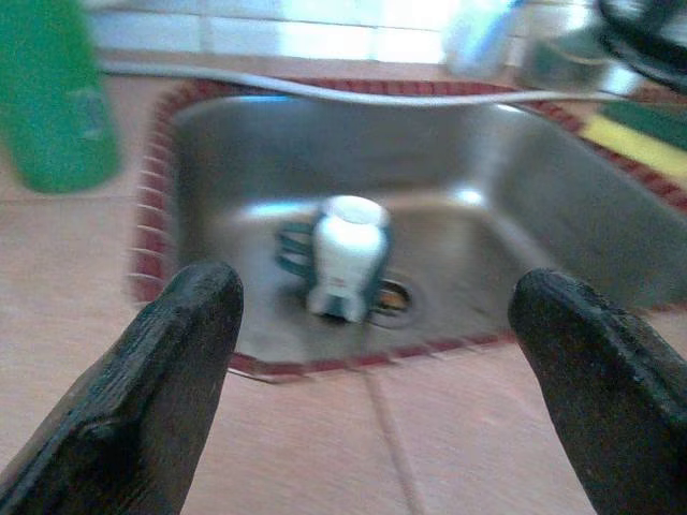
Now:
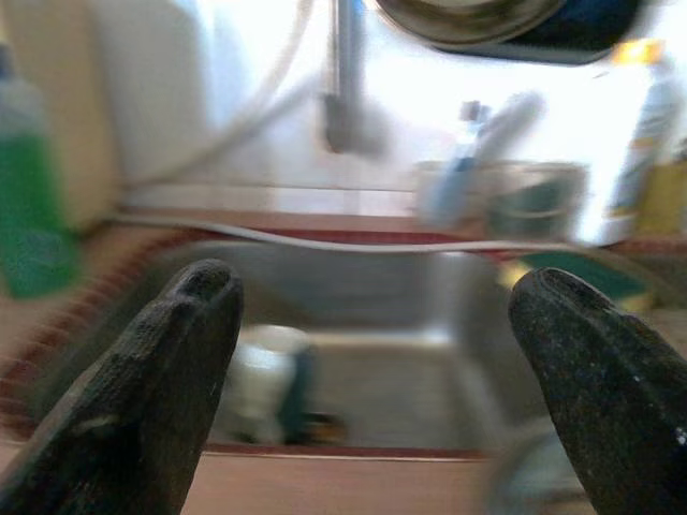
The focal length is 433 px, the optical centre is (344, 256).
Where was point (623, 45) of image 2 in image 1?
out of view
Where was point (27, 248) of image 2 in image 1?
[62, 113]
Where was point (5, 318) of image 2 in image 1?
[60, 220]
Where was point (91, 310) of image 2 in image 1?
[164, 198]
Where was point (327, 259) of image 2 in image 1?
[369, 115]
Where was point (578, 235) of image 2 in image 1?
[607, 83]
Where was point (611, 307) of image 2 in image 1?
on the gripper
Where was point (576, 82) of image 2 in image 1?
out of view
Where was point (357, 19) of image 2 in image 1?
out of view
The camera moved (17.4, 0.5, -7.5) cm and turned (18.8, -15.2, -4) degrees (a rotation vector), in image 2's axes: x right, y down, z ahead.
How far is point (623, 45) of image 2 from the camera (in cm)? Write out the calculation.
Match in image 1: out of view, so can't triangulate
Depth by eye ≈ 47.5 cm
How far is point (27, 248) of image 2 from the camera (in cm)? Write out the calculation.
Match in image 1: (62, 113)
Lens distortion: small
With the camera's turn undone = (62, 113) rotated by (-18.8, 15.2, 4) degrees = (219, 256)
Shift in x = 219 − 27 = 192 px
Pixels from centre = 219 − 344 = -125 px
Depth = (focal length × move right − pixels from centre × move ahead) / shift = (433 × 17.4 − (-125) × (-7.5)) / 192 = (7534.2 − 937.5) / 192 = 6596.7 / 192 = 34.4 cm
